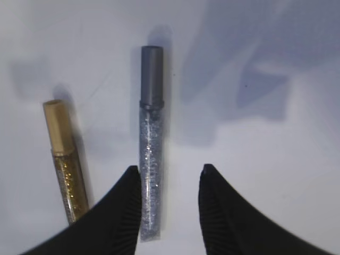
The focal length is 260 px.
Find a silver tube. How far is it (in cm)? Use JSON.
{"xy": [150, 154], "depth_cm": 15.8}
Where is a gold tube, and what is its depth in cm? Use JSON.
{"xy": [65, 165], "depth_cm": 16.5}
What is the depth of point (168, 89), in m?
0.150
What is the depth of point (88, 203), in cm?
19.0
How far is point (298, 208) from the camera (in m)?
0.166
